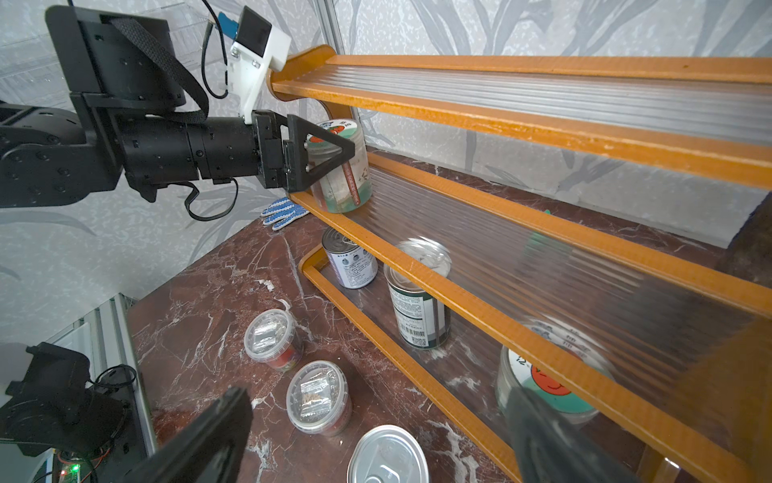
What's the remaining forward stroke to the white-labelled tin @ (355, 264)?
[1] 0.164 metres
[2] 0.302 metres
[2]
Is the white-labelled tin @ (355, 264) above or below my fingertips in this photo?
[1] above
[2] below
[1]
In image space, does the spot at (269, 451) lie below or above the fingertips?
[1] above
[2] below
[2]
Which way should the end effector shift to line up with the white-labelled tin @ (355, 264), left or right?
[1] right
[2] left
[2]
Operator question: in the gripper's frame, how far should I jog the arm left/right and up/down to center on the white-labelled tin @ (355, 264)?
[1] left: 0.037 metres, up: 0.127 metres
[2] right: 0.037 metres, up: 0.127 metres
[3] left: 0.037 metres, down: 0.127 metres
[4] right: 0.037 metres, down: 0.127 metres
[3]
